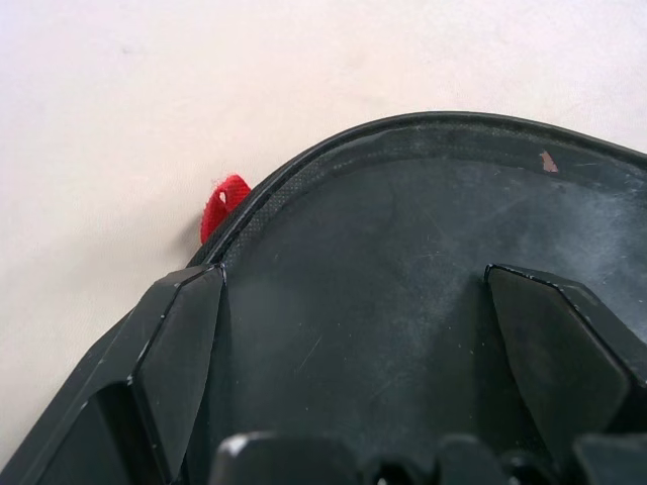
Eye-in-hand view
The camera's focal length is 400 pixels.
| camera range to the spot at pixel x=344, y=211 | 114 millimetres. |
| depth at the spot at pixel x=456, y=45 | 177 millimetres. |
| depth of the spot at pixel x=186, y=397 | 72 millimetres. |
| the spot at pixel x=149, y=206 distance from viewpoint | 123 millimetres. |
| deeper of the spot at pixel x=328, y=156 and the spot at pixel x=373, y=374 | The spot at pixel x=328, y=156. |
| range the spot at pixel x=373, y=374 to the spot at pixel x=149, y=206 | 84 millimetres. |
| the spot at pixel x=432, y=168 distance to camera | 124 millimetres. |
